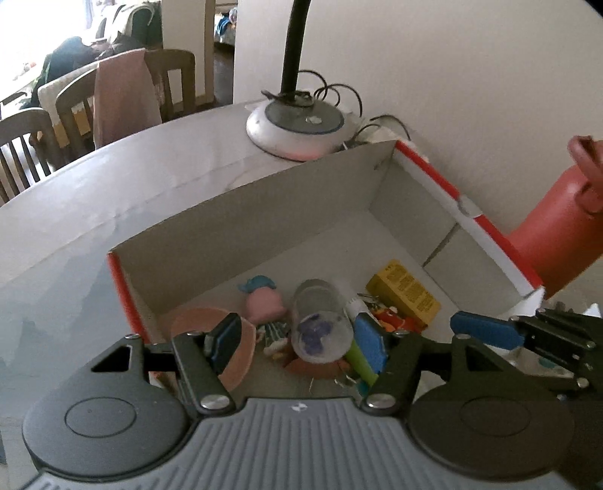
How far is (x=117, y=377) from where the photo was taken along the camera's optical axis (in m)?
0.063

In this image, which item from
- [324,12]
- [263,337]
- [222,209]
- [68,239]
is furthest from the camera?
[324,12]

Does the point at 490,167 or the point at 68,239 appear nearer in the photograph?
the point at 68,239

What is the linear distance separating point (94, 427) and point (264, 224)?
198 mm

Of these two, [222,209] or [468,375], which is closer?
[468,375]

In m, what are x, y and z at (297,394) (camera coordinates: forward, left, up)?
(0.205, 0.000, -0.115)

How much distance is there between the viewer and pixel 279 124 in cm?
37.3

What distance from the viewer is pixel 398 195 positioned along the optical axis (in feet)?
0.923

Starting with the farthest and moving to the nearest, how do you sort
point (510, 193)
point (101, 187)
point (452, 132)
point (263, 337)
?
point (452, 132) > point (510, 193) > point (101, 187) > point (263, 337)

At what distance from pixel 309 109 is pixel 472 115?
274 millimetres

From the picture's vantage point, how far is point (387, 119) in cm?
50.1

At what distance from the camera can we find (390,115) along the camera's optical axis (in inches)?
19.44

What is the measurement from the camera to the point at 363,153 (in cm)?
24.2

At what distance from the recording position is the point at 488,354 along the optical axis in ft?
0.246

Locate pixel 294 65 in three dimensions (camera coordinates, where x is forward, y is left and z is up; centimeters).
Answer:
(35.8, 0.6, 27.7)

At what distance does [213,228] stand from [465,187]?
45.1 cm

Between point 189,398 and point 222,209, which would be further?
point 222,209

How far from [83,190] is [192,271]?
24.9 centimetres

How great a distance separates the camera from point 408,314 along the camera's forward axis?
0.769 feet

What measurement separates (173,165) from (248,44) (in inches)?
25.40

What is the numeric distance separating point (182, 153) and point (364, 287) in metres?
0.300

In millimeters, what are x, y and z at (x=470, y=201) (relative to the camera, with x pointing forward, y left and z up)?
(224, -160, 45)

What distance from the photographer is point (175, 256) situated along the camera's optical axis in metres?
0.187
